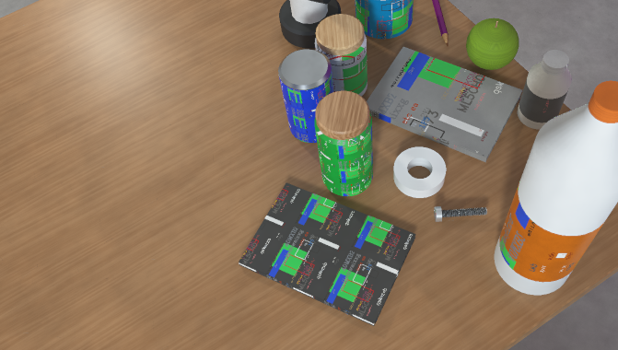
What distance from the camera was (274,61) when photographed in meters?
0.954

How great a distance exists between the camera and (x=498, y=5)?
1949mm

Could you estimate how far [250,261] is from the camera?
77.4 cm

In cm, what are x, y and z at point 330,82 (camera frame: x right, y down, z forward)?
(2.6, -11.5, 78.7)

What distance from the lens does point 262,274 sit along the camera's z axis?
0.768 m

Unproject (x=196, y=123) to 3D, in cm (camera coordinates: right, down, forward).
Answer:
(-16.0, -7.3, 90.6)

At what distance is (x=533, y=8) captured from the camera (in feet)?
6.324

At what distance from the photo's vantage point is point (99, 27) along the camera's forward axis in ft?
3.375

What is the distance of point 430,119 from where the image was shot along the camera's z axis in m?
0.857

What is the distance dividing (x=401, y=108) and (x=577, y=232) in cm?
34.2

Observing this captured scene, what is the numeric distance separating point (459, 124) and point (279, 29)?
32.6 cm

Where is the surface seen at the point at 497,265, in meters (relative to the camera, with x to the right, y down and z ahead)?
(0.223, 0.107, 0.740)

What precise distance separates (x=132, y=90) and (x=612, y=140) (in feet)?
2.243

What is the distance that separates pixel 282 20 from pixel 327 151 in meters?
0.301

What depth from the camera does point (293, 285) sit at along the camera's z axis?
752mm

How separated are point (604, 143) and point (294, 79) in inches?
15.00

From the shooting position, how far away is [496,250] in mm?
737
